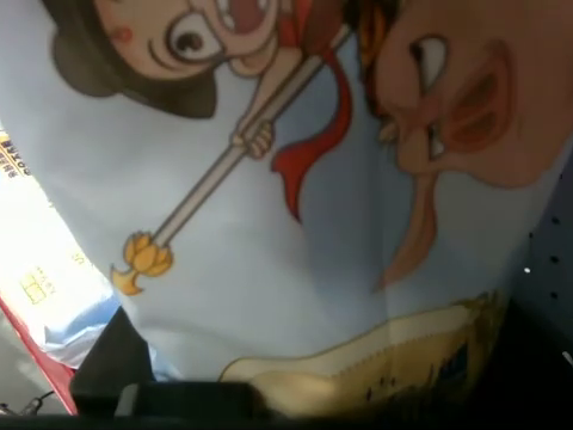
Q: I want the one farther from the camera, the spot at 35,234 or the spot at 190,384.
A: spot at 35,234
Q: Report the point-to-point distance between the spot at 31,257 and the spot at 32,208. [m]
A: 0.030
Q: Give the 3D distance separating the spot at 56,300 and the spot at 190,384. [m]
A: 0.169
